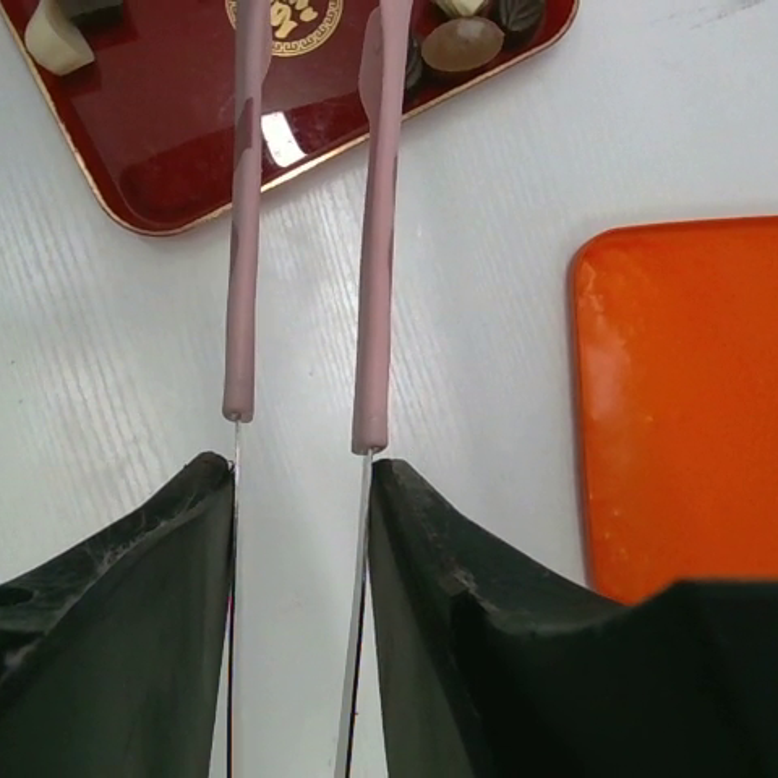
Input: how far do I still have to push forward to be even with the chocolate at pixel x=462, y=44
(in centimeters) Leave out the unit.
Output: 23.8
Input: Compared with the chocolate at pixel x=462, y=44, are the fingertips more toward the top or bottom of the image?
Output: Bottom.
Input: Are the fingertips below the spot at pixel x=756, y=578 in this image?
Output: Nope.
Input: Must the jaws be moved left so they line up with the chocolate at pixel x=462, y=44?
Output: Nope.
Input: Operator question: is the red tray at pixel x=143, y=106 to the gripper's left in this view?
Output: Yep.
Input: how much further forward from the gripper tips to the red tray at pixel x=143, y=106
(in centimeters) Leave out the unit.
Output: 22.6
